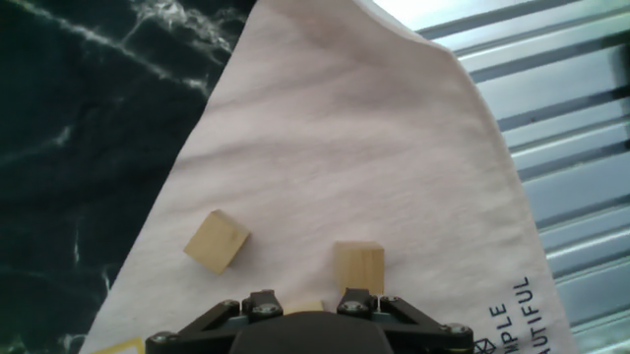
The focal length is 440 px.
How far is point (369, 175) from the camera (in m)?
0.32
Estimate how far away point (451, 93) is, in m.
0.32
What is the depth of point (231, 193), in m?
0.31
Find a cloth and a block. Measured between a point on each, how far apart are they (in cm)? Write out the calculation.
Cloth: at (345, 148), depth ≈ 31.9 cm
Block: at (220, 237), depth ≈ 28.5 cm
Difference across the image ≈ 10.1 cm
Depth difference = 31.9 − 28.5 = 3.4 cm
Distance = √(difference across the image² + depth difference²) = √(10.1² + 3.4²) = 10.7 cm
